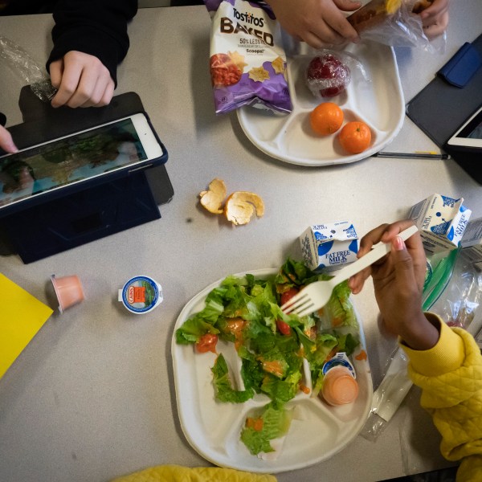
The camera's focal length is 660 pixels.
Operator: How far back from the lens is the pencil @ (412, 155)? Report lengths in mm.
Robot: around 889 mm
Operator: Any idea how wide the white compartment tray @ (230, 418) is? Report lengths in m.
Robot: around 0.217 m
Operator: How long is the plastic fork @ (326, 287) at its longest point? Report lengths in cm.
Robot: around 17.6 cm
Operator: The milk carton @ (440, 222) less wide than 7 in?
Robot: yes
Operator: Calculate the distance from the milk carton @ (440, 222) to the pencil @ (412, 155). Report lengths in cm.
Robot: around 13.5 cm
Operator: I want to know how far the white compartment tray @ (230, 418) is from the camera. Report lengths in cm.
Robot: around 77.3 cm
